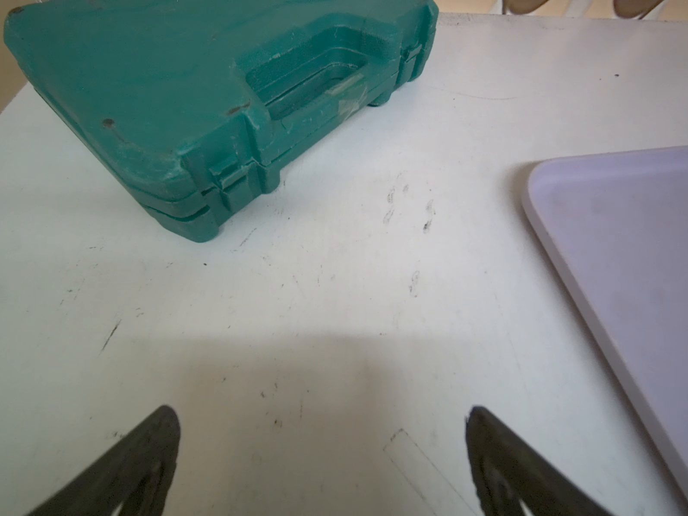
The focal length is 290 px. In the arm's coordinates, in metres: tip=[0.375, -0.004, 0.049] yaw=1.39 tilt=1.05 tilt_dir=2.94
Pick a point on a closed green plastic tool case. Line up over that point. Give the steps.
Closed green plastic tool case: at (197, 102)
Spot straight below the gripper: (320, 431)
Error right in the image ≈ -0.063 m
Error up in the image ≈ 0.129 m
Image right, in the arm's axes = (cos(yaw), sin(yaw)) = (cos(1.39), sin(1.39)) = (0.180, 0.984)
Image up, in the arm's axes = (-sin(yaw), cos(yaw)) = (-0.984, 0.180)
Move = error right × image right + error up × image up = -0.063 × (0.180, 0.984) + 0.129 × (-0.984, 0.180) = (-0.138, -0.039) m
New position = tip + move = (0.375, -0.004) + (-0.138, -0.039) = (0.237, -0.043) m
Length of the move = √((-0.138)² + (-0.039)²) = 0.143 m
Lined up already (within 0.02 m)? 0.143 ≥ 0.02, so no
